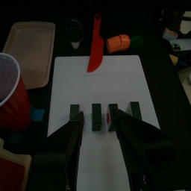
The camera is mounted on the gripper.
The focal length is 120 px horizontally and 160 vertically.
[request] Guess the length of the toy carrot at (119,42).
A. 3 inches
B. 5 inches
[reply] B. 5 inches
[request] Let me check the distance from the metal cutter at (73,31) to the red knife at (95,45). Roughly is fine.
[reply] 3 inches
